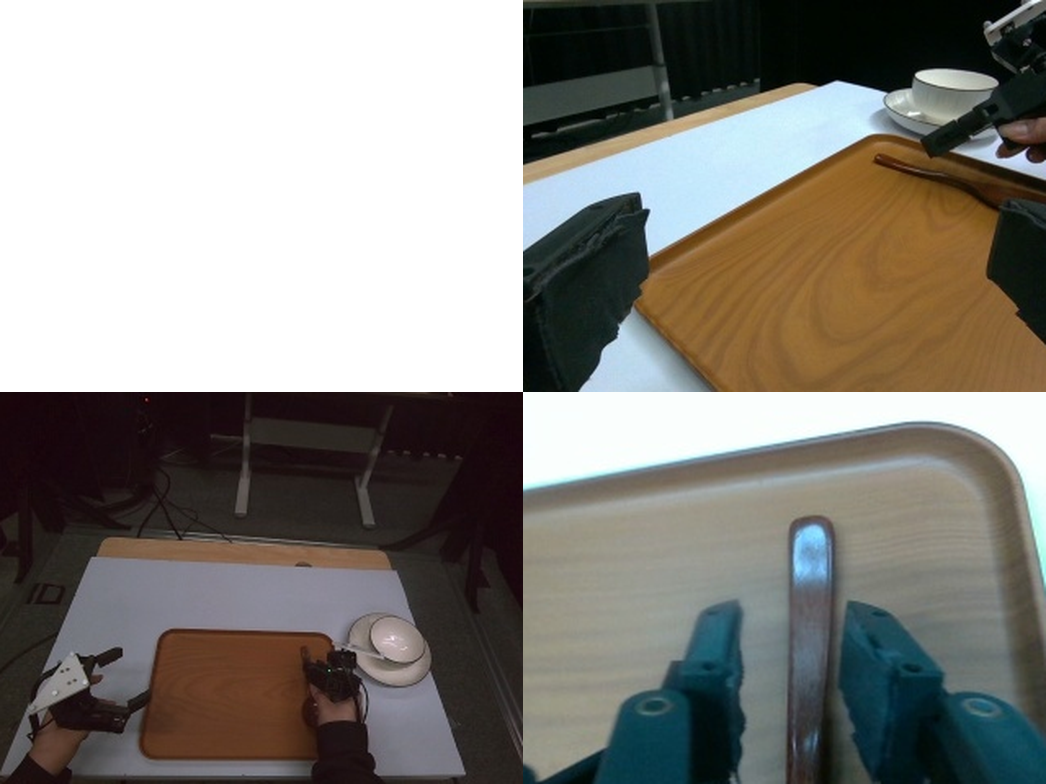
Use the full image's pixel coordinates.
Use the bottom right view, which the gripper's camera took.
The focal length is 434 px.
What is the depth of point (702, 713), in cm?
7.8
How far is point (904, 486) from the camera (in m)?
0.155
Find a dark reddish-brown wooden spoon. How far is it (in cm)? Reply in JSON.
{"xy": [808, 669], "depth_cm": 13.7}
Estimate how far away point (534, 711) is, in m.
0.166
